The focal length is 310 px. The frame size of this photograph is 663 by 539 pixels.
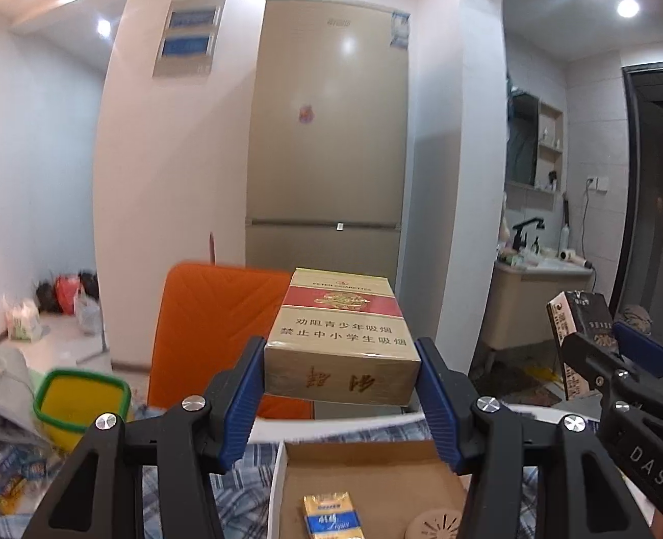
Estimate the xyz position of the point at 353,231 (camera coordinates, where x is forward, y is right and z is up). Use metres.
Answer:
(1.008, 0.072, 0.121)

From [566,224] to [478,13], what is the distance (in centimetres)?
137.6

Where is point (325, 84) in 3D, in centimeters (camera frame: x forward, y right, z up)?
(87.1, -2.2, 58.5)

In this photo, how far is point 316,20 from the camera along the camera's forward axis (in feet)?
2.624

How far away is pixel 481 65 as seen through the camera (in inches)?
38.81

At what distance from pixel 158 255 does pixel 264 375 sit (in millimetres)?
1547

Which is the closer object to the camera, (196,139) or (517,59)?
(196,139)

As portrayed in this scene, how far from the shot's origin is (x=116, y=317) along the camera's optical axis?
1.446 meters

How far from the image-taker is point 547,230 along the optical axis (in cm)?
170.4

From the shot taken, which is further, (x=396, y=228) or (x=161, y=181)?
(x=161, y=181)

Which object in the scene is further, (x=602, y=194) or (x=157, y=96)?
(x=602, y=194)

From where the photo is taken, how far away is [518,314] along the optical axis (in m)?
1.291

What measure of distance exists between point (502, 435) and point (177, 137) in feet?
5.198

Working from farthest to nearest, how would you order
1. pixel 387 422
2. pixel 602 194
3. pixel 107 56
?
pixel 107 56
pixel 602 194
pixel 387 422

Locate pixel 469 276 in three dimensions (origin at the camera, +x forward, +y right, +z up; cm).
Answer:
(120.9, 57.2, -3.1)

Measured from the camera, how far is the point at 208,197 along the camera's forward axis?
1372 millimetres

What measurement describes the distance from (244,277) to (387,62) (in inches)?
33.10

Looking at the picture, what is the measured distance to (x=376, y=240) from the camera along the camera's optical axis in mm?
1029

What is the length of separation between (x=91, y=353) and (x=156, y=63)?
1799 mm

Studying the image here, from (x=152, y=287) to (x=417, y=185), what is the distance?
1.445 m

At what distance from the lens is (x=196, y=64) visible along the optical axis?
118.2 cm

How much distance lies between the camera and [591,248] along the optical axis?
4.804ft

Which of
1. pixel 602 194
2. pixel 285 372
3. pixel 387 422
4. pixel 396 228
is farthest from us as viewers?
pixel 602 194
